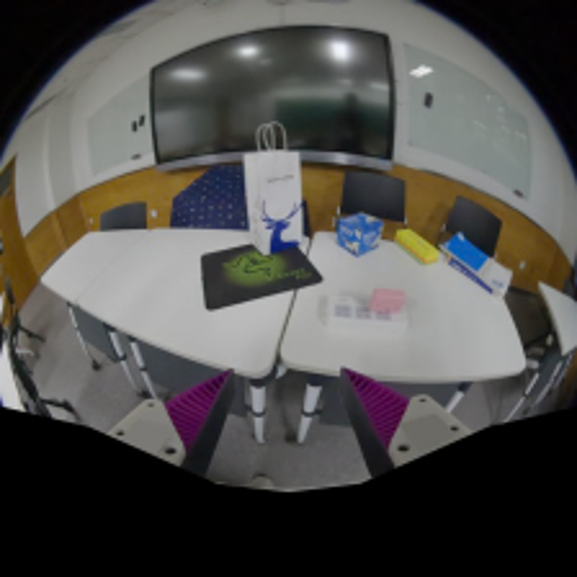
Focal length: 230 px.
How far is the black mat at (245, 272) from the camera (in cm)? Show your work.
Physical size ≈ 29.1 cm
Edges: (205, 282), (308, 257)
Apparent size = √((308 - 205)² + (282 - 257)²) = 106 px
Distance = focal length · physical size / apparent size = 230 · 29.1 / 106 = 63.1 cm
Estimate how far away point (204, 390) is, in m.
0.125
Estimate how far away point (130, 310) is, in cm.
48.4
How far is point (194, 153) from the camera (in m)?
1.424
